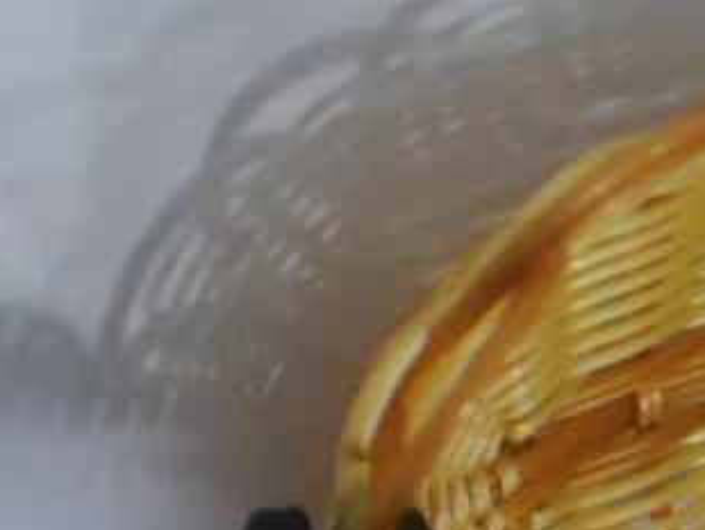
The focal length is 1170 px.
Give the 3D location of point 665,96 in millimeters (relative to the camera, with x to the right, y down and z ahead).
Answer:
(50, -27, 191)

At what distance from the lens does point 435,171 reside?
0.17 m

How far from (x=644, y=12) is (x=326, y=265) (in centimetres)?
6.6

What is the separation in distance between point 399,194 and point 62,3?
5.3cm

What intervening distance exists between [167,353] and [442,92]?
0.173 feet

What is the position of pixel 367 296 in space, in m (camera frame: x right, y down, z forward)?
(0.002, 0.004, 0.164)

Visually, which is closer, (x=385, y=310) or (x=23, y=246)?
(x=23, y=246)

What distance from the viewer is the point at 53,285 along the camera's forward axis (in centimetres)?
13.8

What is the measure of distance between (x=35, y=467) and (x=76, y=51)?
0.05 meters

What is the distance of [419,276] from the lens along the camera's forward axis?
0.17 metres

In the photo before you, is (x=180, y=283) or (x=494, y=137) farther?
(x=494, y=137)

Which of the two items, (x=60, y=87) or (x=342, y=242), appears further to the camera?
(x=342, y=242)

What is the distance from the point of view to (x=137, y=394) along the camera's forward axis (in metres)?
0.15

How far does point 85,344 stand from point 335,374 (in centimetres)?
3.8

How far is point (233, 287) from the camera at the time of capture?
0.498 feet

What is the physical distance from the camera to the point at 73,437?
5.62 inches

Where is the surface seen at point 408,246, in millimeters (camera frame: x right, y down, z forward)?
(8, -3, 167)

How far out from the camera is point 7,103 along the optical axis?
0.13 metres

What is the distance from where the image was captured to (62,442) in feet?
0.47

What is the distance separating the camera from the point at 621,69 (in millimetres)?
184

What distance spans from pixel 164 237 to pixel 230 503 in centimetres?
3.8
